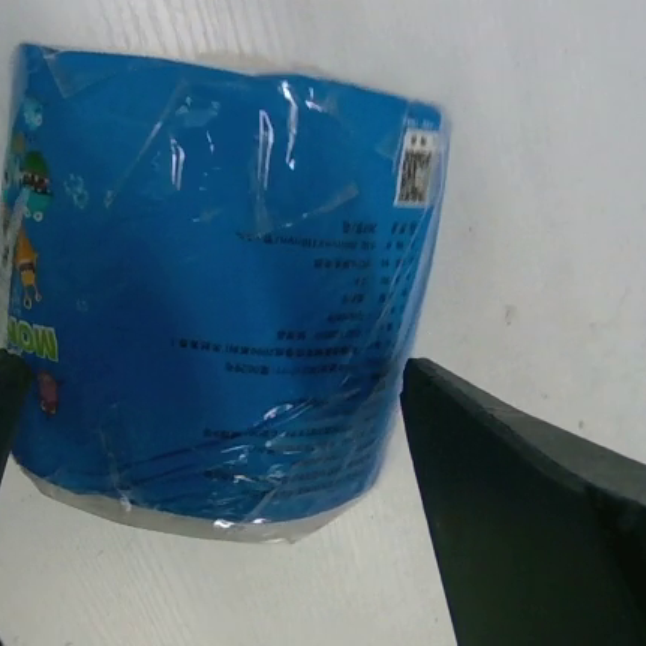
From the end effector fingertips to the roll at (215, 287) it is 0.03 meters.
